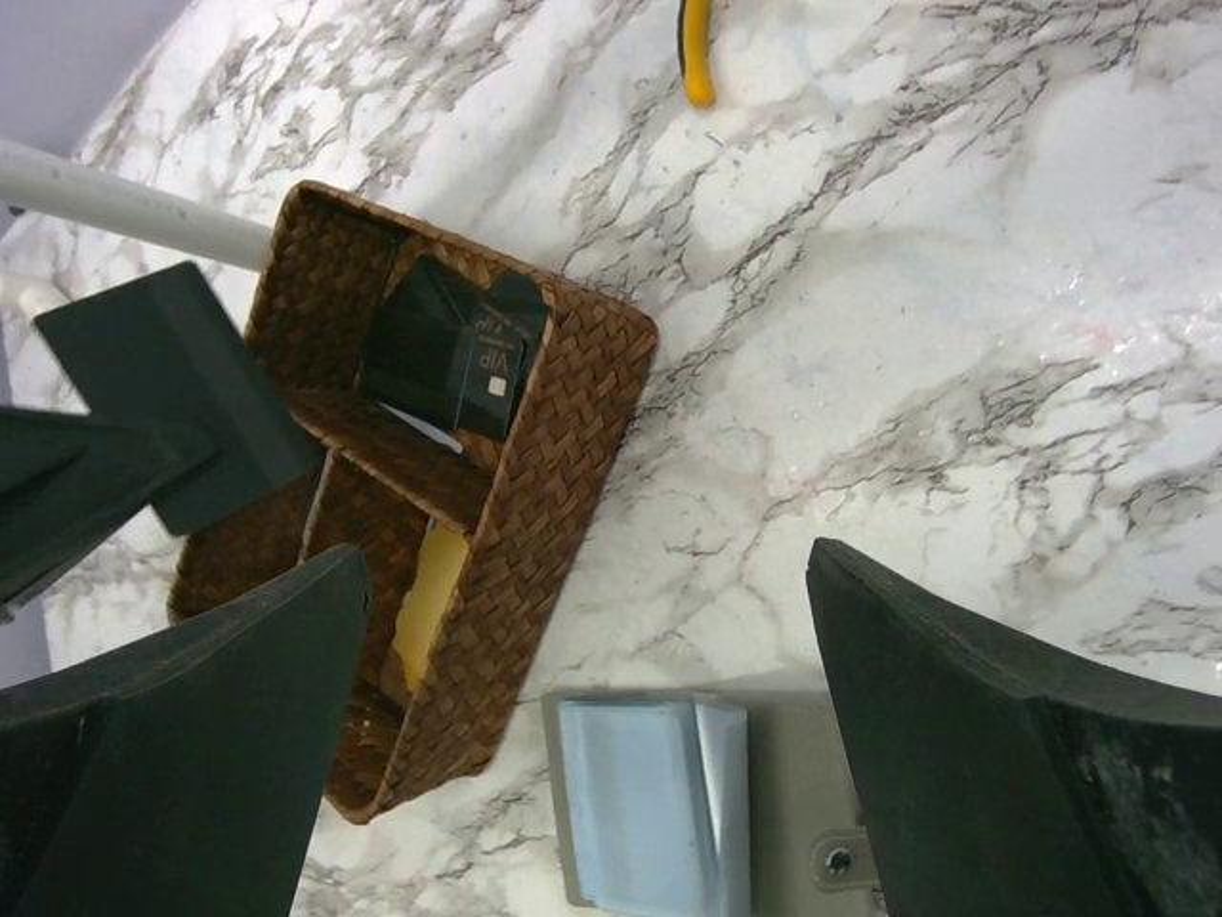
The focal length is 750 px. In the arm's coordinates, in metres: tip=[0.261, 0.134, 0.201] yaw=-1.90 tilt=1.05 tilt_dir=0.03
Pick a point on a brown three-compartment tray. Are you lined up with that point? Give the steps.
Brown three-compartment tray: at (520, 497)
Spot straight below the gripper: (845, 537)
Gap right in the image ≈ -0.115 m
Gap up in the image ≈ 0.019 m
Image right, in the arm's axes = (cos(yaw), sin(yaw)) = (cos(-1.90), sin(-1.90)) = (-0.323, -0.946)
Image up, in the arm's axes = (-sin(yaw), cos(yaw)) = (0.946, -0.323)
Move = gap right × image right + gap up × image up = -0.115 × (-0.323, -0.946) + 0.019 × (0.946, -0.323) = (0.055, 0.103) m
New position = tip + move = (0.261, 0.134) + (0.055, 0.103) = (0.316, 0.237) m
Length of the move = √(0.055² + 0.103²) = 0.117 m
Lined up (within 0.02 m)? 0.117 ≥ 0.02, so no
